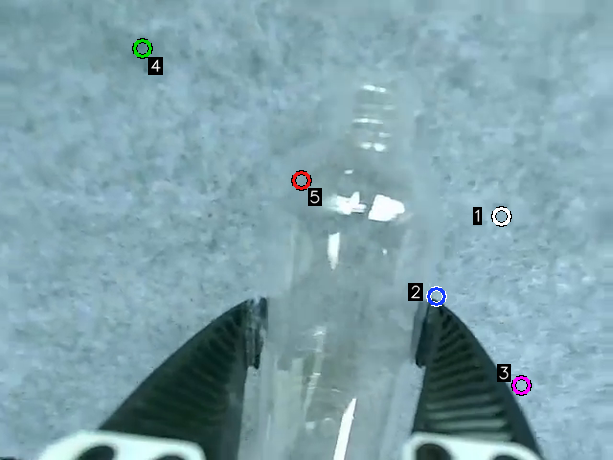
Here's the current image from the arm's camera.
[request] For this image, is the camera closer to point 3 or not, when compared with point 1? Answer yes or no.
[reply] no
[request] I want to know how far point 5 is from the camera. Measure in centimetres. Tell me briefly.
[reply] Estimated at 11.7cm.
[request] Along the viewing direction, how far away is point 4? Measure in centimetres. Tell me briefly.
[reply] Looks like 10.8cm.
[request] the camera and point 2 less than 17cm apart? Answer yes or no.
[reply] yes
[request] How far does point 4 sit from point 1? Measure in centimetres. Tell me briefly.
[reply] I'd say 10.4cm.
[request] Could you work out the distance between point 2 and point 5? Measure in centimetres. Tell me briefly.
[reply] About 5.6cm, straight-line.
